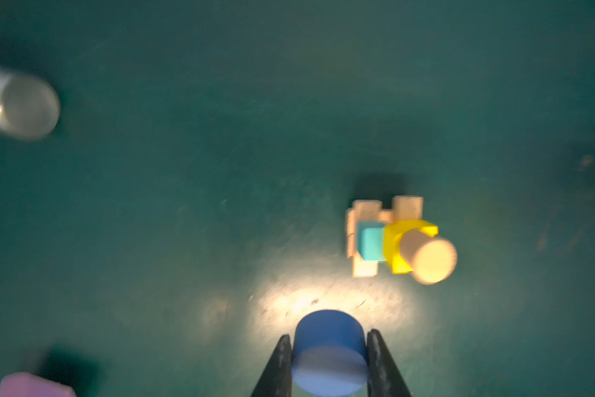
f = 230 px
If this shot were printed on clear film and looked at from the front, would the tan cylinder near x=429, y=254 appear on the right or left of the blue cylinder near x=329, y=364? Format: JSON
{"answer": "right"}
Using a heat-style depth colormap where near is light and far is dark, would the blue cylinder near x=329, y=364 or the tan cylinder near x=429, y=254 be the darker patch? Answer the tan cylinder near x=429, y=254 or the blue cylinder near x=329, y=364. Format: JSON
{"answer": "the tan cylinder"}
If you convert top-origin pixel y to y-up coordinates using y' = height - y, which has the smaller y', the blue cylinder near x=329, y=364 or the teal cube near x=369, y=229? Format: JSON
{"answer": "the blue cylinder"}
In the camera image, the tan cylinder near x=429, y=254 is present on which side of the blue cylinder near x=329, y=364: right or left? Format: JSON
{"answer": "right"}
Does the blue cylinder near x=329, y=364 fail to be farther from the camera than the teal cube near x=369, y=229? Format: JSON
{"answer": "yes"}
